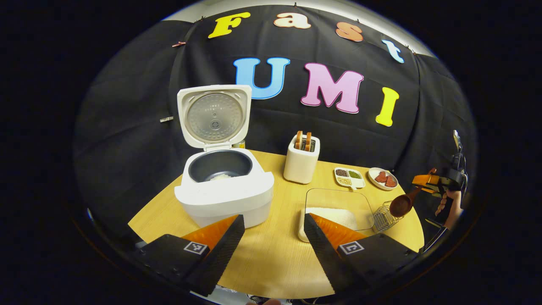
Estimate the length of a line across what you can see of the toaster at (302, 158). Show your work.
Actual size ~ 11.5 cm
Edges: (286, 155), (316, 162)
Apparent size = sqrt((316 - 286)**2 + (162 - 155)**2) = 31 px
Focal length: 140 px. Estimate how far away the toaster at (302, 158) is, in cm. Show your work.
Distance = focal length * actual size / apparent size = 140 * 11.5 / 31 = 51.9 cm
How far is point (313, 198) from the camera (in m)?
0.454
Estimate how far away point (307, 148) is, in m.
0.482
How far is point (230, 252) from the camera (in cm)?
8.7
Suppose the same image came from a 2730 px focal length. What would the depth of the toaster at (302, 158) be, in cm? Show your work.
Distance = focal length * actual size / apparent size = 2730 * 11.5 / 31 = 1012.7 cm
